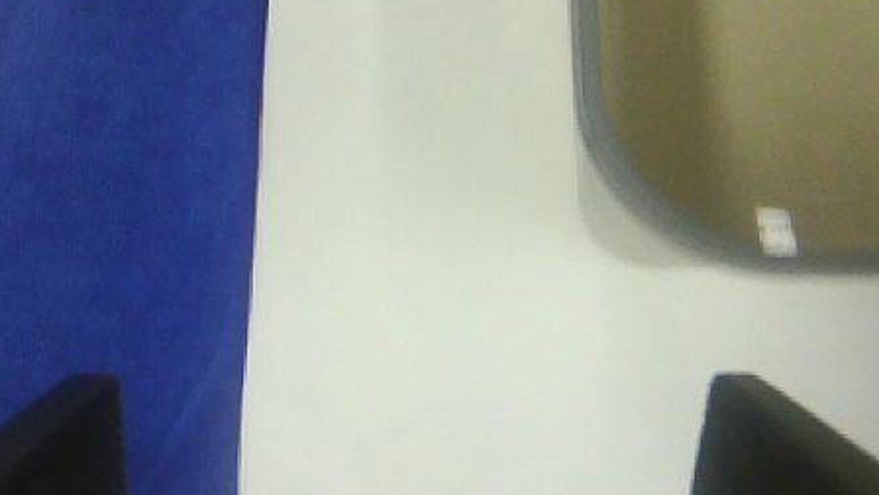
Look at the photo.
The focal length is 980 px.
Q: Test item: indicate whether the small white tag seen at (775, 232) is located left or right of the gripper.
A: Easy: right.
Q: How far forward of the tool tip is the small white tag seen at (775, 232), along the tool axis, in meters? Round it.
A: About 0.29 meters.
